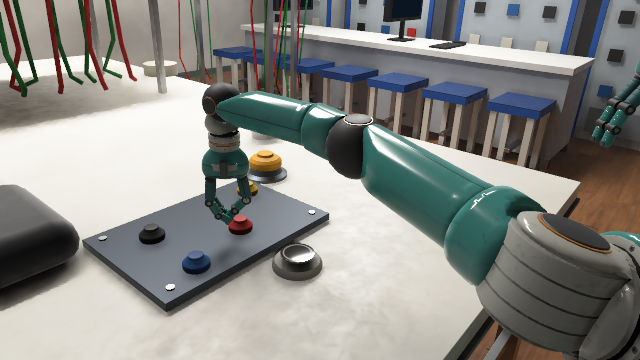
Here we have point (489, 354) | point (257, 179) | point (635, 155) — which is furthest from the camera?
point (635, 155)

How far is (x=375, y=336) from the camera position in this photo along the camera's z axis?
72.9 centimetres

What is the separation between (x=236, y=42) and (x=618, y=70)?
4.860 m

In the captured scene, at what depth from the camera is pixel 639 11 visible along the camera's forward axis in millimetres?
3594

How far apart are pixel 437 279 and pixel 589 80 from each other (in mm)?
3888

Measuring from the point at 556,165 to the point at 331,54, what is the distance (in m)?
2.297

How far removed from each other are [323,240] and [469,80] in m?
3.131

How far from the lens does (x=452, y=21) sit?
17.097 ft

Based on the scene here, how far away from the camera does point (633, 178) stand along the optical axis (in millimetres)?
3435

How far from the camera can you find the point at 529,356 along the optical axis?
1.756 m

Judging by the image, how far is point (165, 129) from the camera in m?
1.652

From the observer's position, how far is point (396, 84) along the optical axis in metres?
3.683

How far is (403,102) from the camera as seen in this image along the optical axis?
12.328 ft

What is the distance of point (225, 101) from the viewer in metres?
0.783

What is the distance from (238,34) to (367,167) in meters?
6.580

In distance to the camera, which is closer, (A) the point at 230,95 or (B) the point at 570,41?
(A) the point at 230,95

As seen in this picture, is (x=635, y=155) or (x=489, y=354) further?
(x=635, y=155)

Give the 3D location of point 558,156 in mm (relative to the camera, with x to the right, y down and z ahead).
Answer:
(2013, -198, 3825)

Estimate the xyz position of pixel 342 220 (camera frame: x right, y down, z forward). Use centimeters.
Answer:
(5.3, 9.6, 107.4)

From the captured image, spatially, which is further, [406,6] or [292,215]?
[406,6]

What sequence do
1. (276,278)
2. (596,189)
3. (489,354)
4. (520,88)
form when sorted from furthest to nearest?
(520,88) > (596,189) > (489,354) > (276,278)

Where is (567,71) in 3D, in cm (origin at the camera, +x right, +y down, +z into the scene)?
(174.5, -76.5, 319.6)

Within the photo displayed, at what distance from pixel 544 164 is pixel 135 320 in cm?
346.7
